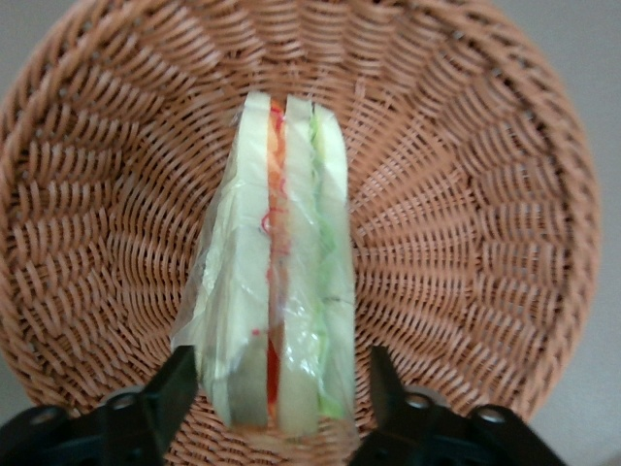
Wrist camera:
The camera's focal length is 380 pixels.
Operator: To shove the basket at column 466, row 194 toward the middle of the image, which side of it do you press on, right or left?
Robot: right
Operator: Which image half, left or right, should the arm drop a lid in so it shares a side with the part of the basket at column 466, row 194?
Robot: right
